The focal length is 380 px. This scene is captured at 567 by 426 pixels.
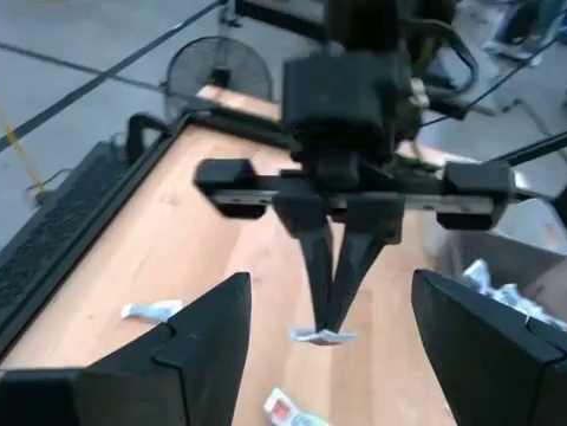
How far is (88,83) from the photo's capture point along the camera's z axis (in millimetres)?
2449

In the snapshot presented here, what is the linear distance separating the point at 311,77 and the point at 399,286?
39.5 cm

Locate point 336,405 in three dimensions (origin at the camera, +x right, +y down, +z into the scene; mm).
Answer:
(52, 189, 371)

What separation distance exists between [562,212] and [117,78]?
264.8 centimetres

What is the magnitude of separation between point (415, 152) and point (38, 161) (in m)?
1.758

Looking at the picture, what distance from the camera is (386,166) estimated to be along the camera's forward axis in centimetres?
22.3

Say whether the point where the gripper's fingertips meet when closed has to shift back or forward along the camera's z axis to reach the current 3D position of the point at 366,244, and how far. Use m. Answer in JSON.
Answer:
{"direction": "forward", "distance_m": 0.098}

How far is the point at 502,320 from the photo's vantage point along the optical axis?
72mm

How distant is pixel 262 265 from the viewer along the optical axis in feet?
1.607

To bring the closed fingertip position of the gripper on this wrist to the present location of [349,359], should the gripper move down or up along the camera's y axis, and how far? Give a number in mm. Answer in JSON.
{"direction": "down", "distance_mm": 139}

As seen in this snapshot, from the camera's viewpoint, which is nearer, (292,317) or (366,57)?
(366,57)

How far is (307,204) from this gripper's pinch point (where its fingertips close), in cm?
11.0

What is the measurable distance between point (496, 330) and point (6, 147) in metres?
2.256

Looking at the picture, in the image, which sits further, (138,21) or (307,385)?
(138,21)

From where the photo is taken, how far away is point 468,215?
0.229 m

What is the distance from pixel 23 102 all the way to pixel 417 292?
261.0 cm

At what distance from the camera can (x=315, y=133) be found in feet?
0.648

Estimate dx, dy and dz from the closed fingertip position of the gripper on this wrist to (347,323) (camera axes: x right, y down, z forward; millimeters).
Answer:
(63, 110, 340)

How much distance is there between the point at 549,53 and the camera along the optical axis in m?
4.499

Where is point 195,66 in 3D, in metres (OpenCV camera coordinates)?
(-0.457, -0.758, 2.001)

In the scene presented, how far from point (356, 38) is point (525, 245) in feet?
1.451

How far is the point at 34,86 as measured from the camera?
2.296m

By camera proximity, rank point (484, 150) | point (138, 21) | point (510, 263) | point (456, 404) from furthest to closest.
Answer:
point (138, 21), point (484, 150), point (510, 263), point (456, 404)

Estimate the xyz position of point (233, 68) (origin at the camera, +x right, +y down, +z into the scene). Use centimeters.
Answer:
(-25.8, -74.6, 198.3)

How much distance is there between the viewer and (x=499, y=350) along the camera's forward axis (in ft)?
0.219

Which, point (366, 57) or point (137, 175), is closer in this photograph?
point (366, 57)

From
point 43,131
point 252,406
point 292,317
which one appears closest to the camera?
point 252,406
